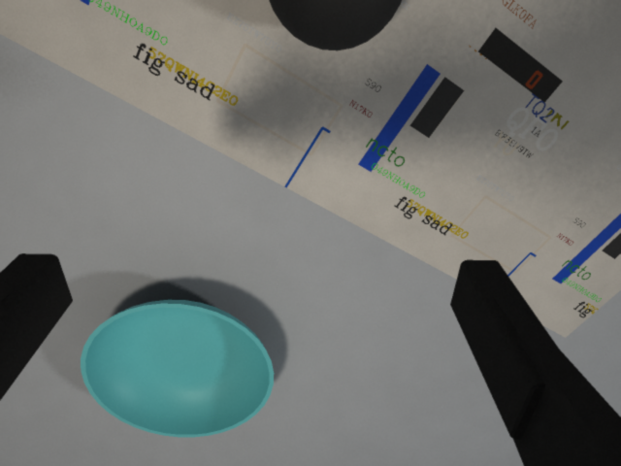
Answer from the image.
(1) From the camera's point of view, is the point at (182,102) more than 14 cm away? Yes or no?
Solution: yes
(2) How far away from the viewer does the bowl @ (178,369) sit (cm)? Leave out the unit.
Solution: 30.5
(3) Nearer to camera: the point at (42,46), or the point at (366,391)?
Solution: point at (42,46)
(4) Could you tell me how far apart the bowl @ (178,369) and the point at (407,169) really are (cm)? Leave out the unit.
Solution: 21.5
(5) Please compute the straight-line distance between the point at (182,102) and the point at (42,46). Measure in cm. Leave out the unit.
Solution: 6.9
